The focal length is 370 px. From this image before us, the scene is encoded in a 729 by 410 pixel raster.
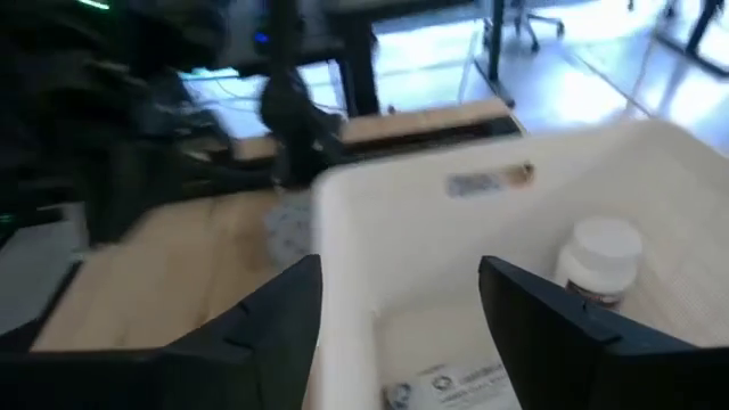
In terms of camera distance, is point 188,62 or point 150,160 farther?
point 188,62

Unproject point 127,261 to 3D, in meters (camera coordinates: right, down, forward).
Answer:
(-0.376, 0.084, 0.567)

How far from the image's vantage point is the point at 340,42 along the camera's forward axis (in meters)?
0.977

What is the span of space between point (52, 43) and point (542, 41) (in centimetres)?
312.5

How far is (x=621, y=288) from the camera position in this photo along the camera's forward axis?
0.988 feet

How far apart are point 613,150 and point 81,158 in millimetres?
440

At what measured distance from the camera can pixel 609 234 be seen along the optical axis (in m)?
0.317

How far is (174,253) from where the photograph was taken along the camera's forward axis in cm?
56.5

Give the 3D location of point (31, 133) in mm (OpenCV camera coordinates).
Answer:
(-257, -56, 277)

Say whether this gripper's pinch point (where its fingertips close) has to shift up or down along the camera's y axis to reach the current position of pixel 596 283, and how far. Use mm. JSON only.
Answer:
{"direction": "down", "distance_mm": 46}

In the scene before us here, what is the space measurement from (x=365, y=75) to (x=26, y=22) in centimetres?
81.1

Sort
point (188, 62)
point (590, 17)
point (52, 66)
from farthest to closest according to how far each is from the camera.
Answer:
point (590, 17) > point (188, 62) > point (52, 66)

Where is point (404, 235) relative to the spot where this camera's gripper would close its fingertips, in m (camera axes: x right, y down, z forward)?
(0.024, 0.008, 0.240)

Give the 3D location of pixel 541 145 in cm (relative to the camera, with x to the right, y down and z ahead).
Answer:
(14.3, -5.2, 30.3)

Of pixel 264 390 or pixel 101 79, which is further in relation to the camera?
pixel 101 79

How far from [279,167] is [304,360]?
0.569m

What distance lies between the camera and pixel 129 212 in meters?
0.275

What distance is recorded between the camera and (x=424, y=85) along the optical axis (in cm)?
243.1

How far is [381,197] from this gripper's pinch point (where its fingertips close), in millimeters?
209

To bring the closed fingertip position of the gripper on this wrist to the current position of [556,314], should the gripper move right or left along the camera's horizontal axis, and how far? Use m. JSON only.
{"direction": "right", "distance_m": 0.025}

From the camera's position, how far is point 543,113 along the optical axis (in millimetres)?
2087

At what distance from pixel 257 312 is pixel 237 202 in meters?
0.604

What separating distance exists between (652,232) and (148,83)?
18.42 inches

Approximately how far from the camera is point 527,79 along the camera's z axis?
2.377 metres

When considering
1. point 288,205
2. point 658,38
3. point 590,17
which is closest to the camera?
point 288,205

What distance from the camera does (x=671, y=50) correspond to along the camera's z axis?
245.4 centimetres
